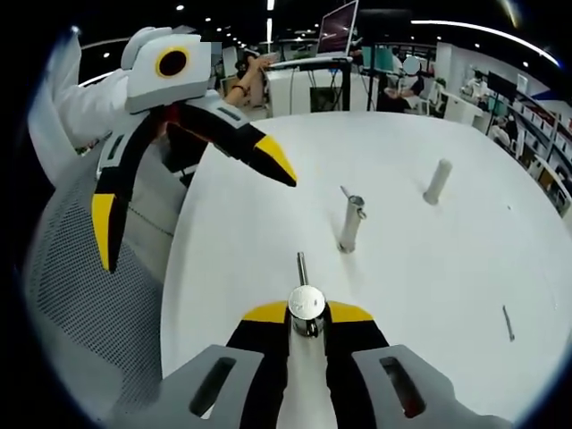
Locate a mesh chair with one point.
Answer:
[81, 295]

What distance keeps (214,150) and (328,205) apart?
0.295 metres

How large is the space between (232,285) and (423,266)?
192 mm

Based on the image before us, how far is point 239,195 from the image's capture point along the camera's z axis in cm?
25.6

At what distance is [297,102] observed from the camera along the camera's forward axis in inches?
69.04

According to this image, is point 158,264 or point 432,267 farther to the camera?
point 158,264

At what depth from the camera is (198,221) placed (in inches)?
8.96

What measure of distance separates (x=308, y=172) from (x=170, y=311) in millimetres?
260

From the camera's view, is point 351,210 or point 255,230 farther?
point 255,230

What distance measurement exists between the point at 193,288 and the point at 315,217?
15.5 centimetres

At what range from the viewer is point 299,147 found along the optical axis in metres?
0.342

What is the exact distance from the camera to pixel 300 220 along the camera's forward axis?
21.7cm

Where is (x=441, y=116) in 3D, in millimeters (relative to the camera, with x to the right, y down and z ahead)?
(2455, -1759, 2205)

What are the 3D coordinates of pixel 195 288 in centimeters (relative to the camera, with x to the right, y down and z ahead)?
(-10.4, 7.0, 16.4)

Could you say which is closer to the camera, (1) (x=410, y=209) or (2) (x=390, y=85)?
(1) (x=410, y=209)

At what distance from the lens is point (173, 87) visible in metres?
0.102

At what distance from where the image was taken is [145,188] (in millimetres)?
207

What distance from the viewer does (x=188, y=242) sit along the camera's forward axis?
0.204 metres
